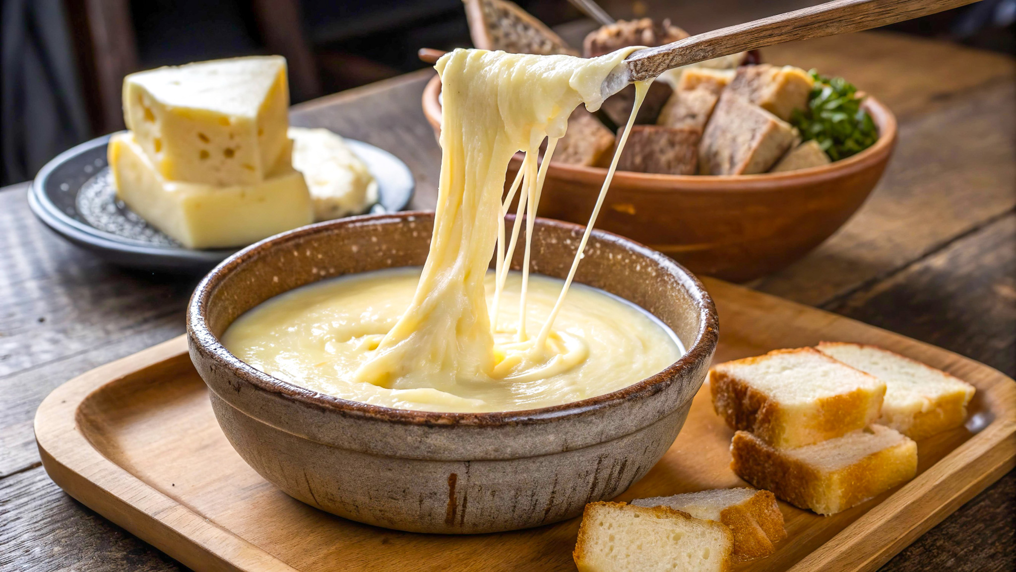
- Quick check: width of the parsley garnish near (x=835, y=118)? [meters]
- 0.044 m
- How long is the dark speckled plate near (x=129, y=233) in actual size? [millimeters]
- It's 178 mm long.
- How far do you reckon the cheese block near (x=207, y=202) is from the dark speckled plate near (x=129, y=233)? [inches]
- My estimate is 1.8 in.
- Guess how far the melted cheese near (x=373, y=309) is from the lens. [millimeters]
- About 546 mm from the camera.
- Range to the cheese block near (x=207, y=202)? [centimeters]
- About 65.2 cm.
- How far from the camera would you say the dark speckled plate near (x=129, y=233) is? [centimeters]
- 66.9 cm.
